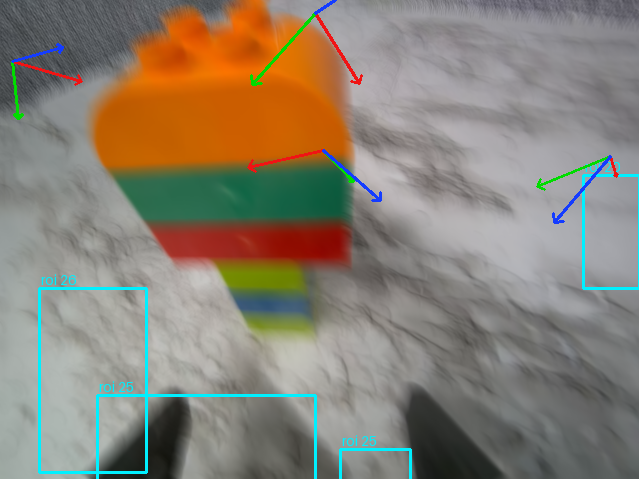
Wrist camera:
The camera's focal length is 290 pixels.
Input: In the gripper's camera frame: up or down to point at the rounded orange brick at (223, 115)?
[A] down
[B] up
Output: B
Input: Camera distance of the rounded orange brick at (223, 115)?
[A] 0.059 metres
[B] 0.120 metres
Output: A
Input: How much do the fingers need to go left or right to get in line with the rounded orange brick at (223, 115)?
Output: 0.015 metres to the left
